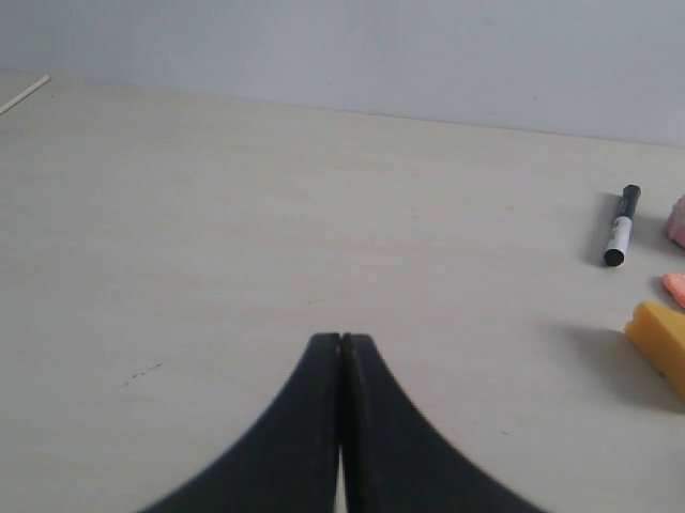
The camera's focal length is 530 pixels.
The spot at (74, 440) or the spot at (69, 227): which one is nearer the camera?
[1] the spot at (74, 440) [2] the spot at (69, 227)
[1]
Quick one: depth of the spot at (212, 227)?
[1] 309 mm [2] 440 mm
[2]
How much farther into the scene does the spot at (237, 231) lie than the spot at (210, 297)?
[1] 106 mm [2] 67 mm
[2]
Work out how far the spot at (214, 154) is from the camera's viewpoint.
[1] 542 mm [2] 1169 mm [3] 2519 mm
[1]
What's the distance from my viewpoint to the spot at (461, 344)?
[1] 168 mm [2] 360 mm
[2]
what is distance between the spot at (237, 231) and the spot at (74, 440)
[1] 119 mm [2] 202 mm [3] 342 mm [4] 579 mm
[2]
